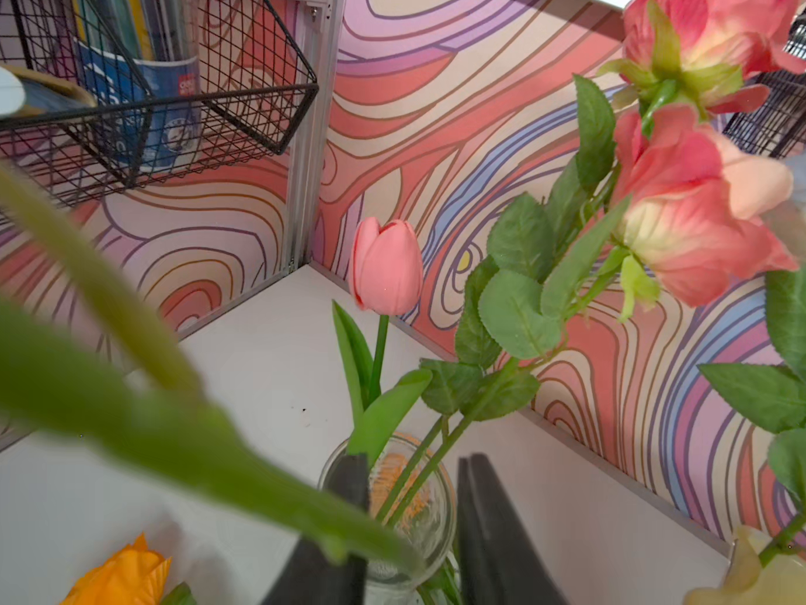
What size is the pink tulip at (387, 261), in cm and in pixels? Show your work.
True size ≈ 4.5 cm
Edge pixels: (382, 314), (392, 221)
Apparent size = √((392 - 382)² + (314 - 221)²) = 94 px
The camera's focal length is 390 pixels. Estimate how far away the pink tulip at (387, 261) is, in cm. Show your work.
Depth = focal length × true size / apparent size = 390 × 4.5 / 94 = 18.7 cm
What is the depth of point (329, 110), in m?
0.564
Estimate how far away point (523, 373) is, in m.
0.222
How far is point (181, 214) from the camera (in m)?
0.471
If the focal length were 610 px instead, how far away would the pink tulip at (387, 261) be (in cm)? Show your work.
Depth = focal length × true size / apparent size = 610 × 4.5 / 94 = 29.2 cm
